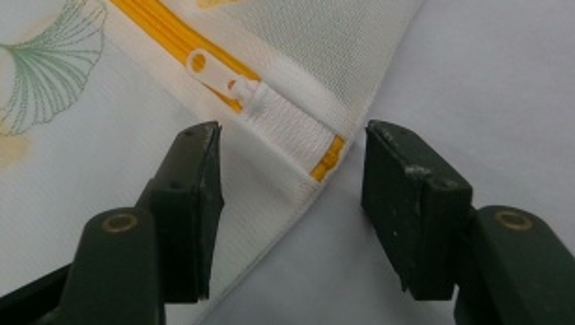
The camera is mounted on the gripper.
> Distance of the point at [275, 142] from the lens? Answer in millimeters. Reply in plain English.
The point at [275, 142] lies at roughly 100 millimeters from the camera.
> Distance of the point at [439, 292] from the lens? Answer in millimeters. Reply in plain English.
The point at [439, 292] lies at roughly 77 millimeters from the camera.
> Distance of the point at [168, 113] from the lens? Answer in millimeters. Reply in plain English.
The point at [168, 113] lies at roughly 113 millimeters from the camera.
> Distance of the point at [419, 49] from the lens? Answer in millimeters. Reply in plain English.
The point at [419, 49] lies at roughly 121 millimeters from the camera.
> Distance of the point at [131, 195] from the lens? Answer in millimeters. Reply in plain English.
The point at [131, 195] lies at roughly 113 millimeters from the camera.
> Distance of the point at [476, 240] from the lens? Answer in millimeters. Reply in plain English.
The point at [476, 240] lies at roughly 68 millimeters from the camera.
